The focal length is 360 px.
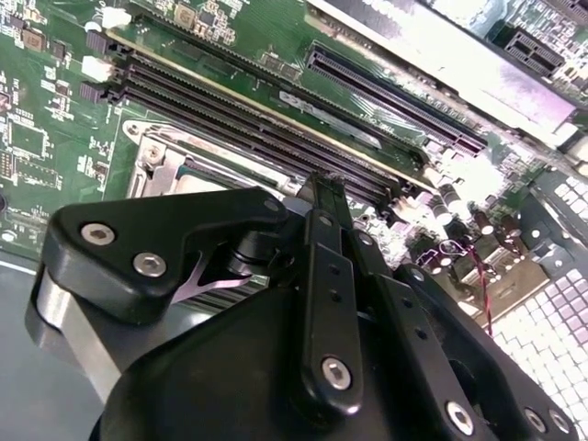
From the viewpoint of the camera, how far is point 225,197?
10.6 cm

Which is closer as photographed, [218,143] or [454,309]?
[454,309]

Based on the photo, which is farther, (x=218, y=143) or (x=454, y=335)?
(x=218, y=143)

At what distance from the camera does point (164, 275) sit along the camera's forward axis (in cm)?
7.2

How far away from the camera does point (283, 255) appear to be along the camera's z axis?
0.369 feet

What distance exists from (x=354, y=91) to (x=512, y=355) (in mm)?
153

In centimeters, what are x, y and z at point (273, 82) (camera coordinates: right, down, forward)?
(-0.8, -5.6, 14.9)

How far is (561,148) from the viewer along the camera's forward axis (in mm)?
105

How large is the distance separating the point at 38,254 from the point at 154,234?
0.631 feet

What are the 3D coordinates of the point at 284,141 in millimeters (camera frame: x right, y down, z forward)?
(-4, -35, 168)

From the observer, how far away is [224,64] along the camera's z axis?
0.138m

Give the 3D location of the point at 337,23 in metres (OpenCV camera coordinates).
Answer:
(0.010, -0.044, 0.081)

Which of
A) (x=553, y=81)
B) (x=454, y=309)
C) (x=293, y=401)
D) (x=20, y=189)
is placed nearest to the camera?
(x=293, y=401)

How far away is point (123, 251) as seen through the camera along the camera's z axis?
72mm

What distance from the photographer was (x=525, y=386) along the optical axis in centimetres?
8.7

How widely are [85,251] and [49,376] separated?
32.5cm

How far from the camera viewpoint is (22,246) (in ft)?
0.718

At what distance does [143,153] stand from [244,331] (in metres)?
0.128

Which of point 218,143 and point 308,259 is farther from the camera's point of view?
point 218,143

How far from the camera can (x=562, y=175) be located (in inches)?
6.75

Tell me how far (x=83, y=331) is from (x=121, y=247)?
0.017 m

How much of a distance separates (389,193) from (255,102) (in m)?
0.085

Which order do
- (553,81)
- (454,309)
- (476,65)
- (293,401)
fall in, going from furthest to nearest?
(553,81), (454,309), (476,65), (293,401)
